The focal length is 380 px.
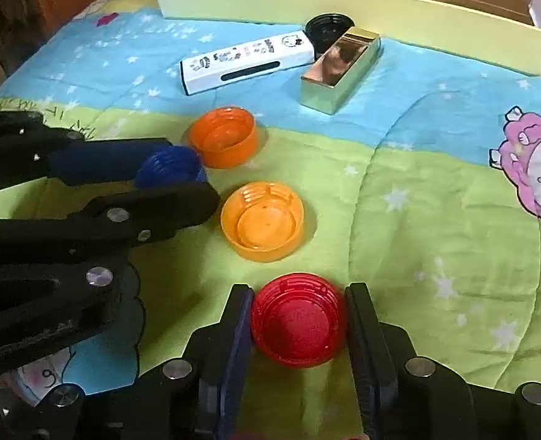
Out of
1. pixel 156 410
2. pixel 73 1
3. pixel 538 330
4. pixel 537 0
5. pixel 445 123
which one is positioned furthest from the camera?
pixel 73 1

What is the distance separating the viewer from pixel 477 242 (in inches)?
5.16

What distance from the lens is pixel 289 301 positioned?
117mm

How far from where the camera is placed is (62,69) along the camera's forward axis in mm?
245

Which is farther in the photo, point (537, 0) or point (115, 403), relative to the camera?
point (537, 0)

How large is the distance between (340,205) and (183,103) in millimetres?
109

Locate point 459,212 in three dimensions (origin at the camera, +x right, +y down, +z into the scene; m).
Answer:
(0.075, -0.002, 0.139)

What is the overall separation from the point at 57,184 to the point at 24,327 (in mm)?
125

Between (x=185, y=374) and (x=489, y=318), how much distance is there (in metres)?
0.10

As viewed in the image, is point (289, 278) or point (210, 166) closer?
point (289, 278)

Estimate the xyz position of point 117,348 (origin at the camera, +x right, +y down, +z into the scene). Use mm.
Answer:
(-57, 47, 128)

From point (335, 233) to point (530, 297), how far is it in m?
0.08

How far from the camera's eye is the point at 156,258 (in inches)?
5.78

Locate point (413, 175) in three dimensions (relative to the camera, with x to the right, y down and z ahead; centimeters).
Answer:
(6.0, -1.8, 15.2)

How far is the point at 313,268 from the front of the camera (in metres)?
0.14

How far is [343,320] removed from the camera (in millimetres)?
111

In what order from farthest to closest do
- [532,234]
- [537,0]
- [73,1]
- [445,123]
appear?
[73,1] → [537,0] → [445,123] → [532,234]

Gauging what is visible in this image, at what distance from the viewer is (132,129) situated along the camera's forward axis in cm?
19.5

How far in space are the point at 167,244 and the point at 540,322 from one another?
0.480ft

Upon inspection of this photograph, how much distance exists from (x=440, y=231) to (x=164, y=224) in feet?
0.34

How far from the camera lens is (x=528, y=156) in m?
0.15

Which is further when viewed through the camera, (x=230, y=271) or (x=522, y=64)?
(x=522, y=64)

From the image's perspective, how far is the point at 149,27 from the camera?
0.856 feet
